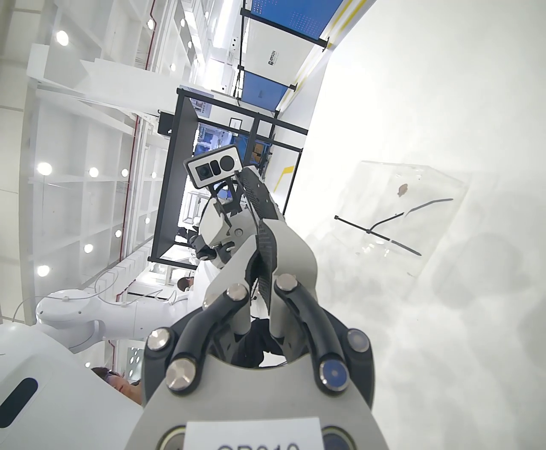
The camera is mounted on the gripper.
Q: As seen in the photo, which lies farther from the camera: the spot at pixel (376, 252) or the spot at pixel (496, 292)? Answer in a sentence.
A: The spot at pixel (376, 252) sits farther back.
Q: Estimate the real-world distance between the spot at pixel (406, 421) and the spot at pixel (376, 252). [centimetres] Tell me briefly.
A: 15cm or so.
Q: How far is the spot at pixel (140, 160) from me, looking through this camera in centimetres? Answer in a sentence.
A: It's 335cm away.
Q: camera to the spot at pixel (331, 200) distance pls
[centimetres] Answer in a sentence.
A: The depth is 37cm.
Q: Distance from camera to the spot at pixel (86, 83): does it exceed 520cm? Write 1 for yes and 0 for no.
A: 0
